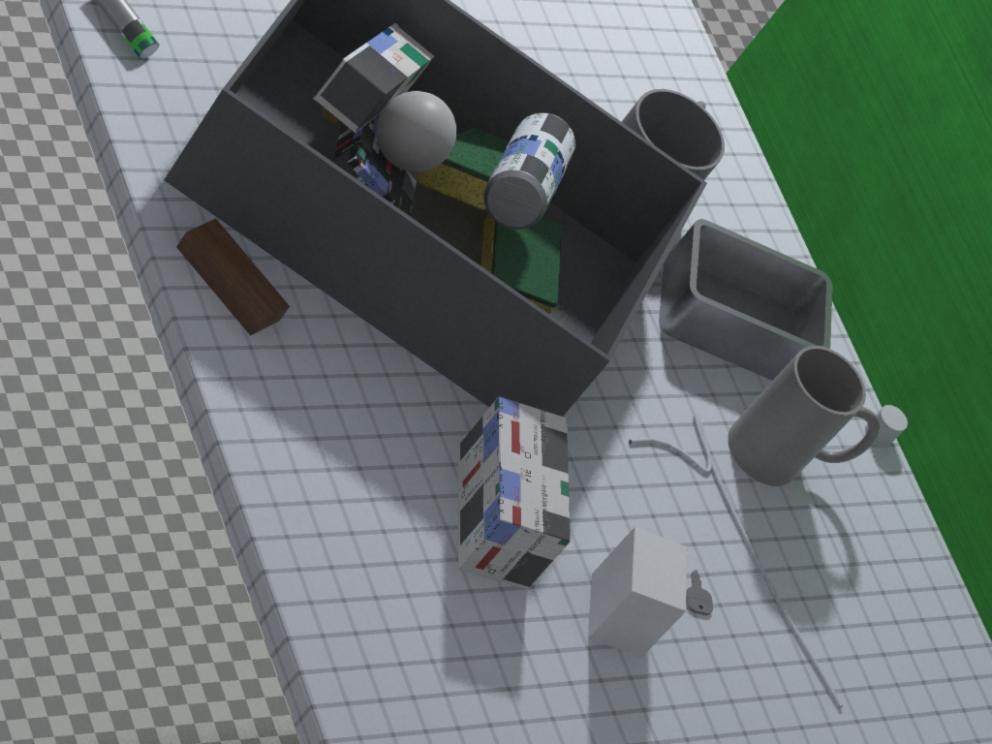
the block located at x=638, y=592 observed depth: 2.6 m
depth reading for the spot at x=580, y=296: 2.9 m
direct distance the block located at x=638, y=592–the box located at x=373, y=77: 0.5 m
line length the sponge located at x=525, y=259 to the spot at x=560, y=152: 0.1 m
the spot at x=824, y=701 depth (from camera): 2.7 m
